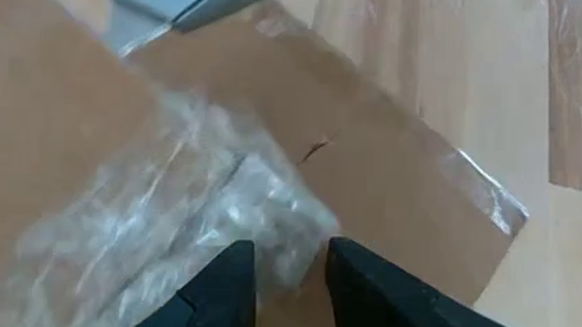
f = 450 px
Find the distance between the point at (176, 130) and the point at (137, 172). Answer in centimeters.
1.4
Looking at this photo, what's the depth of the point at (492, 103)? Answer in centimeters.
24.7
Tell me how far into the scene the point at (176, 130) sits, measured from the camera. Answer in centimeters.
11.1
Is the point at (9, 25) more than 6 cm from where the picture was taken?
Yep
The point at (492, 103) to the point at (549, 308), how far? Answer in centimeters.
10.5
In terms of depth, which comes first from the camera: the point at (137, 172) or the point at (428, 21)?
point at (137, 172)
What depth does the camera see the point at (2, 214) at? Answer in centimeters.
9.8
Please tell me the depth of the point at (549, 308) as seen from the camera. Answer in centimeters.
21.3
